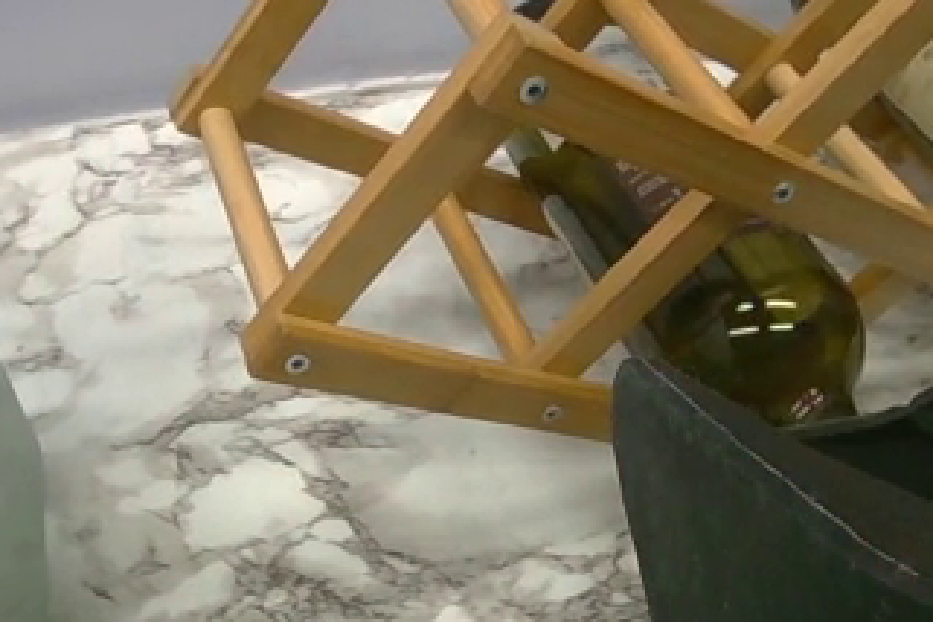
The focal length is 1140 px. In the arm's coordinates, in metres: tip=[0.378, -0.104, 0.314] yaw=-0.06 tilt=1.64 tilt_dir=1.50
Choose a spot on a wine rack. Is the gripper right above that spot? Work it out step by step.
Wine rack: at (765, 146)
Where the gripper would land: below the image
Error right in the image ~ 0.115 m
Error up in the image ~ 0.152 m
Image right, in the arm's axes = (cos(yaw), sin(yaw)) = (cos(-0.06), sin(-0.06)) = (0.998, -0.060)
Image up, in the arm's axes = (-sin(yaw), cos(yaw)) = (0.060, 0.998)
Move = error right * image right + error up * image up = 0.115 * (0.998, -0.060) + 0.152 * (0.060, 0.998) = (0.124, 0.145) m
New position = tip + move = (0.378, -0.104) + (0.124, 0.145) = (0.502, 0.041) m
Distance to move = sqrt(0.124**2 + 0.145**2) = 0.191 m
Lined up (within 0.02 m)? 0.191 >= 0.02, so no
